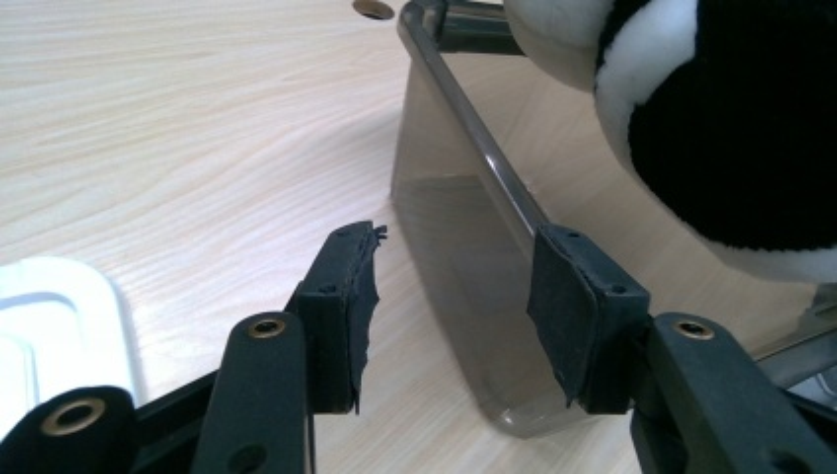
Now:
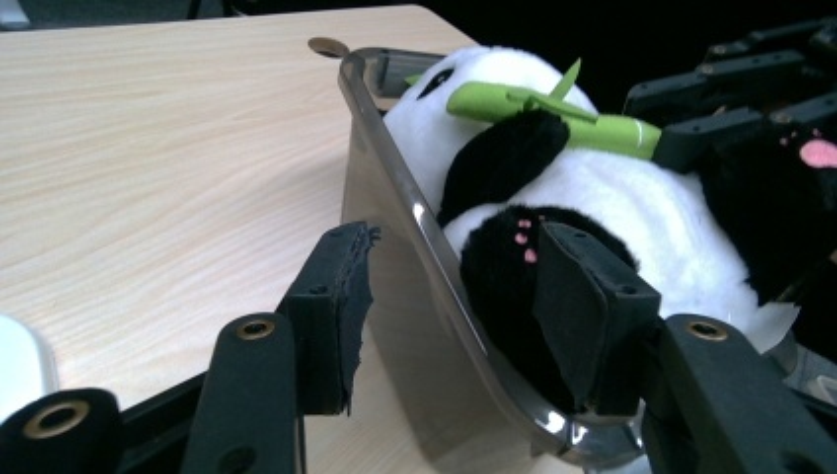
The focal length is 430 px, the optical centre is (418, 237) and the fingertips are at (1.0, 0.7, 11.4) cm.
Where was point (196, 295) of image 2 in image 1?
[255, 251]
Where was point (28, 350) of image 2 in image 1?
[106, 296]
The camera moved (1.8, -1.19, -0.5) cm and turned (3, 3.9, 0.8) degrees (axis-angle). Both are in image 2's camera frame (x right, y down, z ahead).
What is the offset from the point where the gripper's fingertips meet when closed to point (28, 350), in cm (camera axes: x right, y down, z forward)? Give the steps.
In image 1: (106, 296)
Lens distortion: small
Corrected for the turn = (106, 296) rotated by (-3, -3.9, -0.8) degrees = (57, 328)
Shift in x = 57 − 28 = 29 px
Pixels from centre = 57 − 418 = -361 px
Depth = (focal length × move right − pixels from centre × move ahead) / shift = (430 × 1.8 − (-361) × (-0.5)) / 29 = (774 − 180.5) / 29 = 593.5 / 29 = 20.5 cm
Right of the camera ≈ -18.8 cm
Down from the camera ≈ 5.4 cm
Offset = (right, down, depth) − fingertips = (-18.8, 5.4, 20.5) − (1.0, 0.7, 11.4) = (-19.8, 4.7, 9.1) cm
Between the fingers? no
